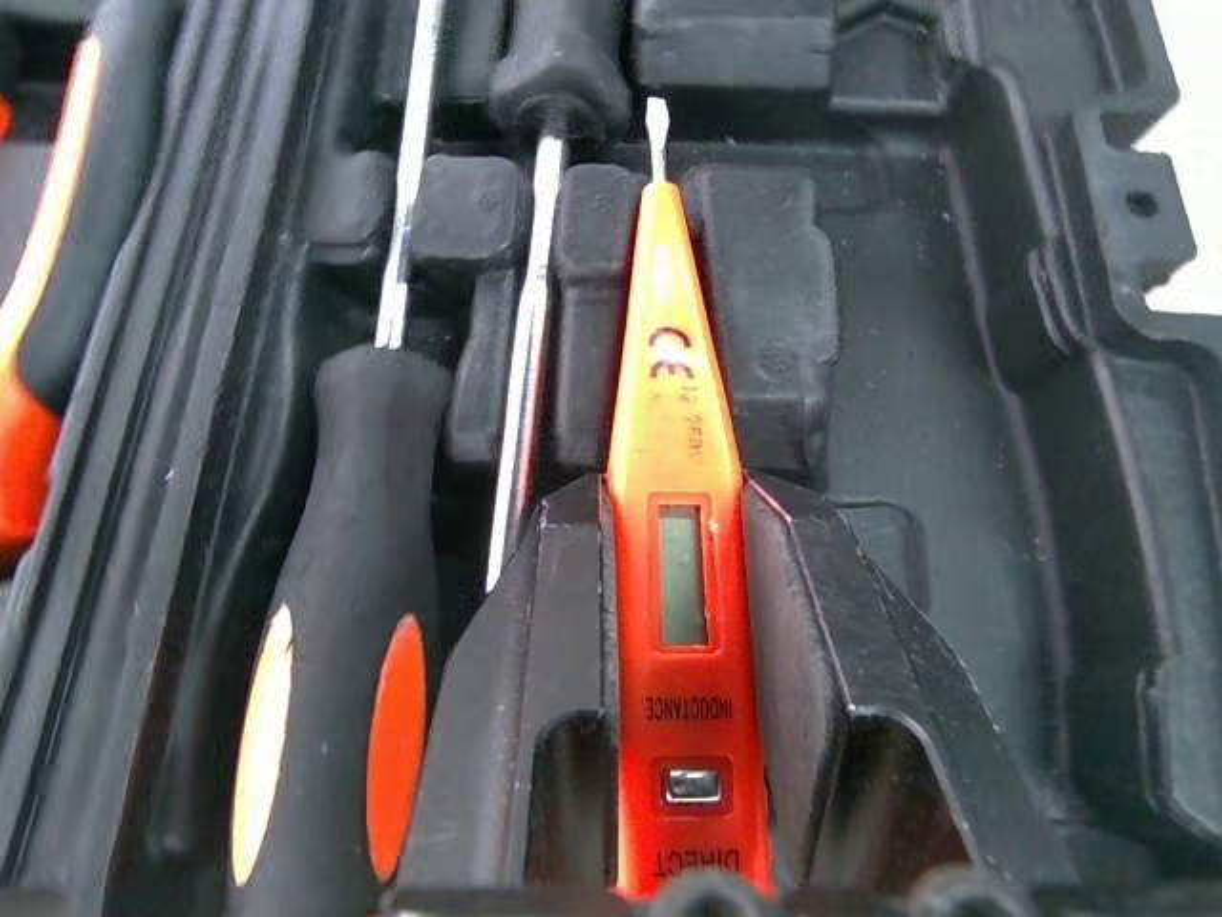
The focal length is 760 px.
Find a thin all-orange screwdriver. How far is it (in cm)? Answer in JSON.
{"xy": [673, 381], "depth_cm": 9.9}
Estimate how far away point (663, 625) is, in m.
0.08
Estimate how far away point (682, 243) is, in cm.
11.1
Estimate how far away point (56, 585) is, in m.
0.10
